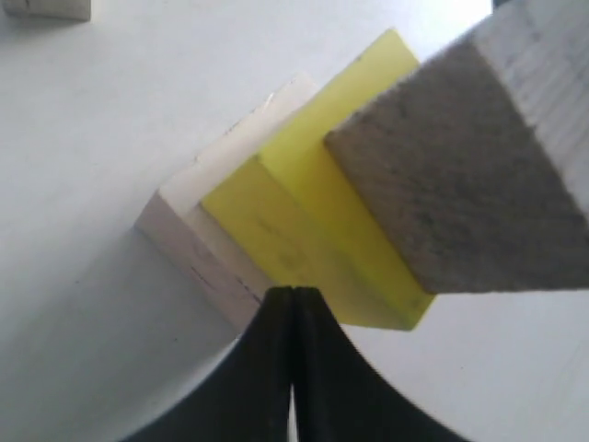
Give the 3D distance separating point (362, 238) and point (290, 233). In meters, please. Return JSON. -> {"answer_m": 0.020}
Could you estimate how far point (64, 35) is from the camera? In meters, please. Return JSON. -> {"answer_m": 0.229}
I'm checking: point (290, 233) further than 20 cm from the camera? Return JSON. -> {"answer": false}
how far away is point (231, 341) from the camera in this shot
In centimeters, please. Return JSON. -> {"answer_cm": 23.2}
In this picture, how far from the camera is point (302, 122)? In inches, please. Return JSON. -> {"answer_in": 4.4}
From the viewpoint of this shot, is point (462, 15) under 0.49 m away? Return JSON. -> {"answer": true}
